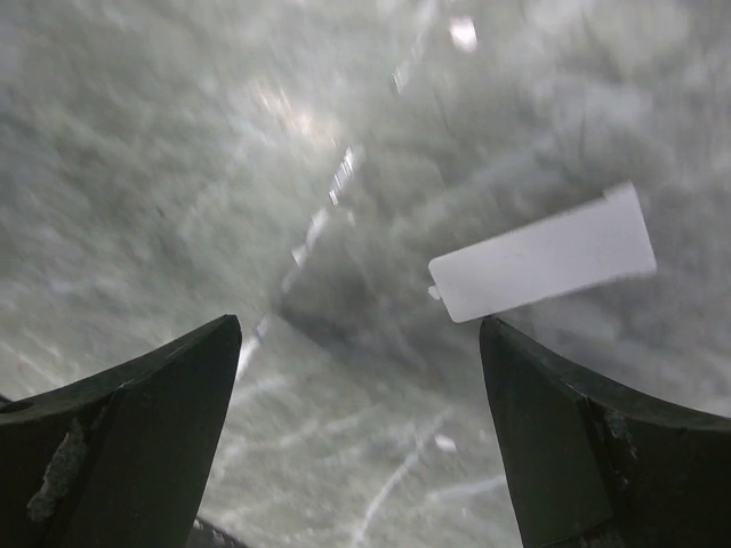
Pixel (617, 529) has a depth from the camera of 0.070 meters.
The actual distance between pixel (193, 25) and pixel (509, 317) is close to 0.133 meters.
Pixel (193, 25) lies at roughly 0.132 meters from the camera.
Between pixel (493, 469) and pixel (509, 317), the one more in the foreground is pixel (509, 317).
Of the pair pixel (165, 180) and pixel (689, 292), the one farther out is pixel (165, 180).
